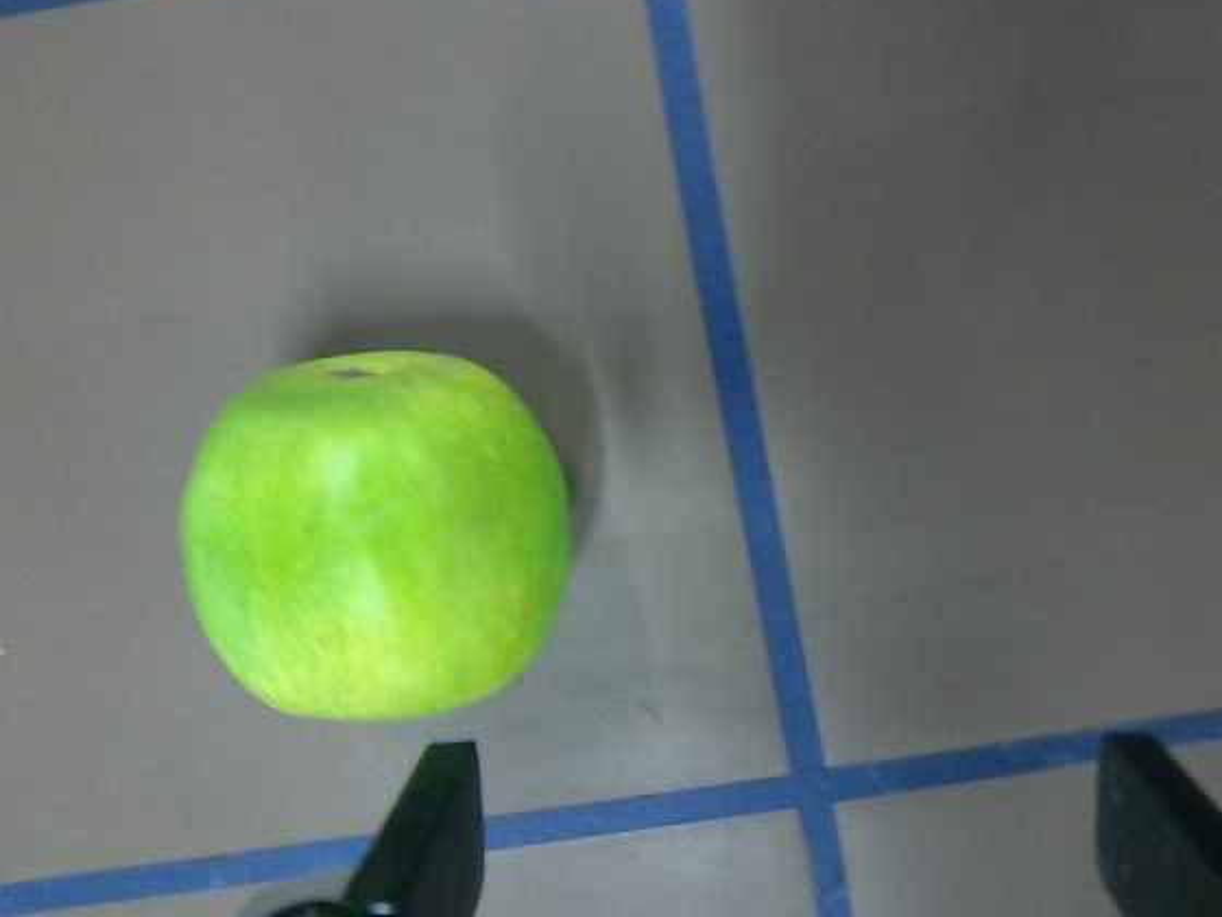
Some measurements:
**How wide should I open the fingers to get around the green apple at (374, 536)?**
roughly 8.1 cm

